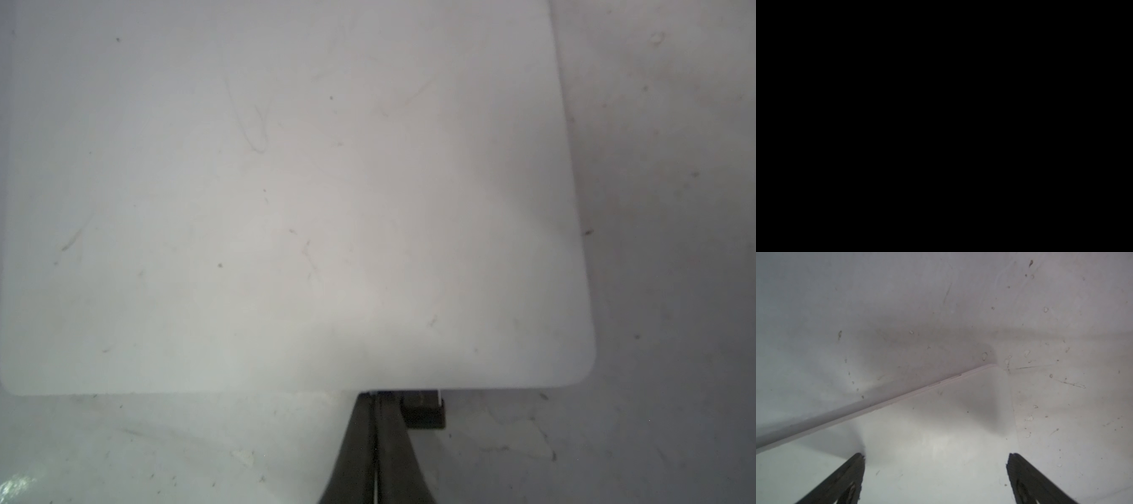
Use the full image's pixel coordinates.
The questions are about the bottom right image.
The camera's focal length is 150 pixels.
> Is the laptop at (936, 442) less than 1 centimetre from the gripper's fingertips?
no
